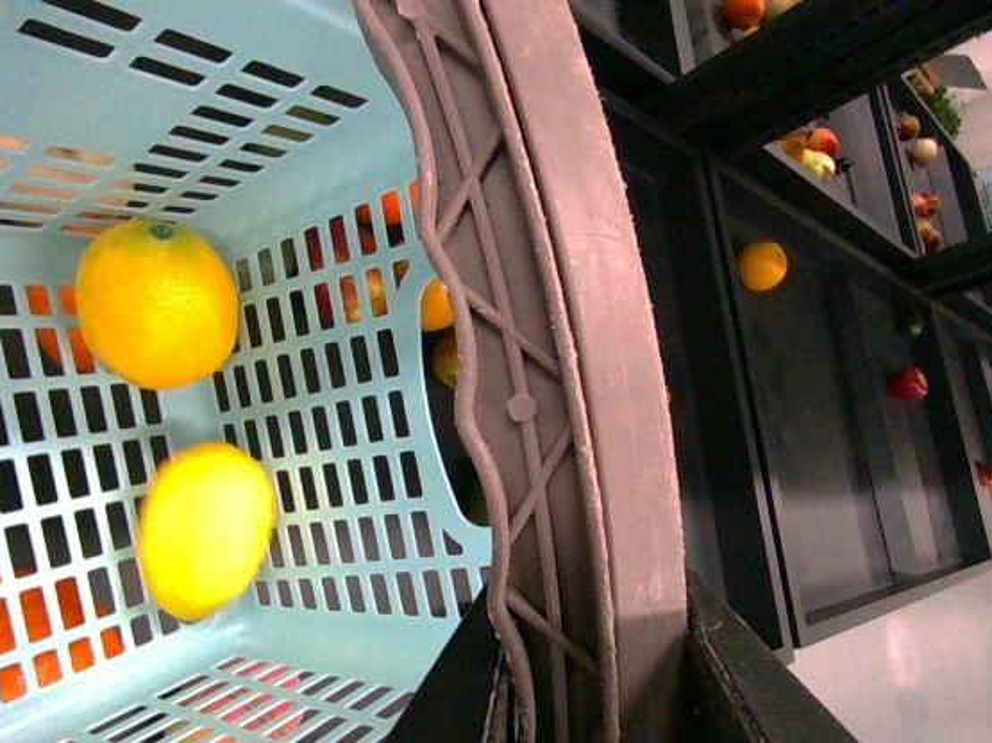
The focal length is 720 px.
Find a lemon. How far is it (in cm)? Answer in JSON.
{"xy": [204, 531], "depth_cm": 30.6}
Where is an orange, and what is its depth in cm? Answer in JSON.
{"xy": [156, 300], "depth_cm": 28.2}
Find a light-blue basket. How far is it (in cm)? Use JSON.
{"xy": [65, 108], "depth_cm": 22.8}
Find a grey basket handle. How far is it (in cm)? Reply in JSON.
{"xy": [572, 465], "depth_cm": 8.1}
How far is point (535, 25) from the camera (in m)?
0.082
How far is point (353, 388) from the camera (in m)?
0.325
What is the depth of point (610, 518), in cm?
7.9
